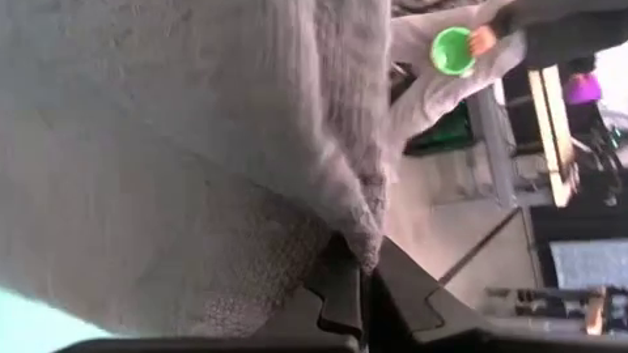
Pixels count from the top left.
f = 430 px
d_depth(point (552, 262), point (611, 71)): 24.7 inches
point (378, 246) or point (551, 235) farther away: point (551, 235)
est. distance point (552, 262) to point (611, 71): 68.2 inches
